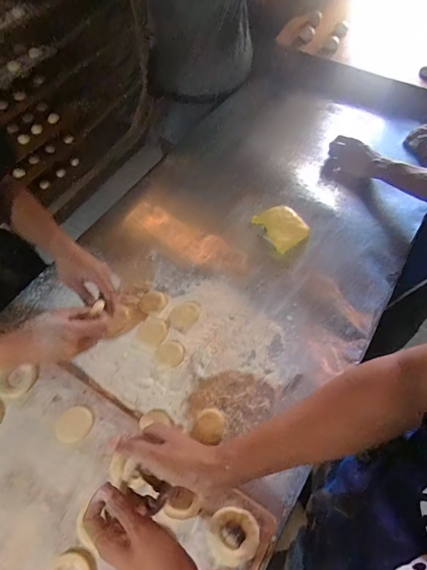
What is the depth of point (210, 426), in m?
0.613
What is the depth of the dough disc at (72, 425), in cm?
59.0
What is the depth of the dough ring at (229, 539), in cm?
51.3
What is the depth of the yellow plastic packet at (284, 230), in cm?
81.5
